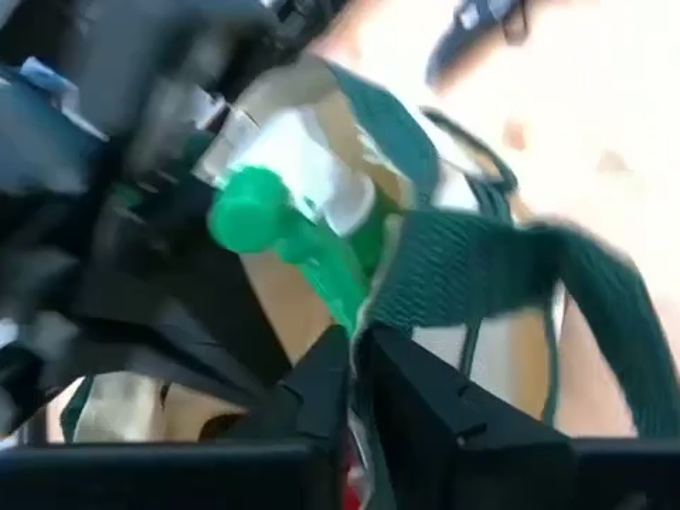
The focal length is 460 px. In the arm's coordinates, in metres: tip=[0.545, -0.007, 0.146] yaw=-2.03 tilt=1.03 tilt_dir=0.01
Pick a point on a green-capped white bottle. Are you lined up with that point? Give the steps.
Green-capped white bottle: pixel (276, 213)
Going straight down, the gripper lands at: (519, 424)
Gap right in the image ≈ 0.004 m
Gap up in the image ≈ 0.017 m
Image right, in the arm's axes = (cos(yaw), sin(yaw)) = (cos(-2.03), sin(-2.03)) = (-0.443, -0.896)
Image up, in the arm's axes = (-sin(yaw), cos(yaw)) = (0.896, -0.443)
Move = gap right × image right + gap up × image up = 0.004 × (-0.443, -0.896) + 0.017 × (0.896, -0.443) = (0.013, -0.011) m
Target = tip + move = (0.545, -0.007) + (0.013, -0.011) = (0.558, -0.018) m
Length of the move = √(0.013² + (-0.011)²) = 0.017 m
Lined up (within 0.02 m)? 0.017 < 0.02, so yes
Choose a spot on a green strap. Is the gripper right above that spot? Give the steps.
Green strap: pixel (492, 262)
Going straight down, the gripper lands at: (519, 424)
Gap right in the image ≈ 0.032 m (measured in the arm's xy plane; from this camera angle, the point appears left of the landing spot)
Gap up in the image ≈ 0.016 m
Image right, in the arm's axes = (cos(yaw), sin(yaw)) = (cos(-2.03), sin(-2.03)) = (-0.443, -0.896)
Image up, in the arm's axes = (-sin(yaw), cos(yaw)) = (0.896, -0.443)
Move = gap right × image right + gap up × image up = 0.032 × (-0.443, -0.896) + 0.016 × (0.896, -0.443) = (0.000, -0.036) m
Target = tip + move = (0.545, -0.007) + (0.000, -0.036) = (0.545, -0.043) m
Length of the move = √(0.000² + (-0.036)²) = 0.036 m
Lined up (within 0.02 m)? 0.036 ≥ 0.02, so no
